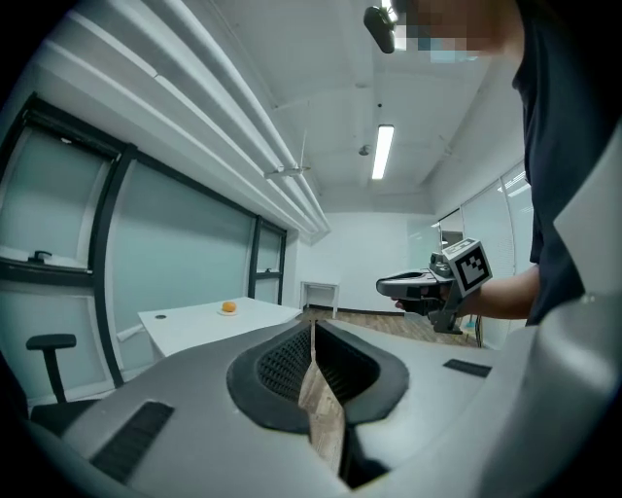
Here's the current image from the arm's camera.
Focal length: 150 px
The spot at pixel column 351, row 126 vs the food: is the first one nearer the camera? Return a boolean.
False
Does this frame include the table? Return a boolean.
True
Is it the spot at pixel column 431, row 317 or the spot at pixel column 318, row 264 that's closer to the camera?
The spot at pixel column 431, row 317.
